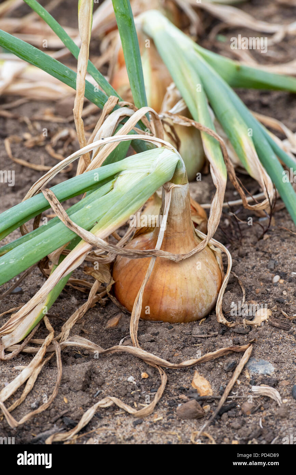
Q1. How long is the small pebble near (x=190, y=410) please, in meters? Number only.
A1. 0.018

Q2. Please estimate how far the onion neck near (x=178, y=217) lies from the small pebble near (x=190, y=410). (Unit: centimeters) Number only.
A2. 13.9

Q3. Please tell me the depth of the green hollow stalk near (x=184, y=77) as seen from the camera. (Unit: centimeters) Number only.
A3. 65.7

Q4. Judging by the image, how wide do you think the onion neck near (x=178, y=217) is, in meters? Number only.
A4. 0.023

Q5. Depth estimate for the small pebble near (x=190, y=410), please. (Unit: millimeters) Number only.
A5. 456

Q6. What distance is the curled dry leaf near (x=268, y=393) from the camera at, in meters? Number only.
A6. 0.467

